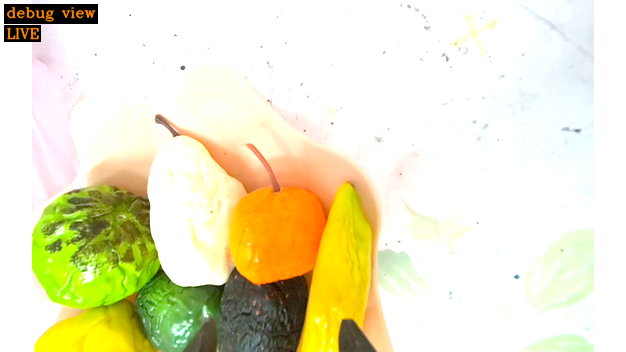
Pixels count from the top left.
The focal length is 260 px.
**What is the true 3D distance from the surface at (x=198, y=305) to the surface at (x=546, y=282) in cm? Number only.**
20.9

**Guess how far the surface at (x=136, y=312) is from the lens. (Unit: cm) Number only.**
15.5

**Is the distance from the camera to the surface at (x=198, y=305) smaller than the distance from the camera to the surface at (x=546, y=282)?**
yes

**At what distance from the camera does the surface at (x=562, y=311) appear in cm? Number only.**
16.8

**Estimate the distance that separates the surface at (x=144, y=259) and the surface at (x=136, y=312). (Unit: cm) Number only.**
4.3

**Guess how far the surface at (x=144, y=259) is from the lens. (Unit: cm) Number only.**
14.3

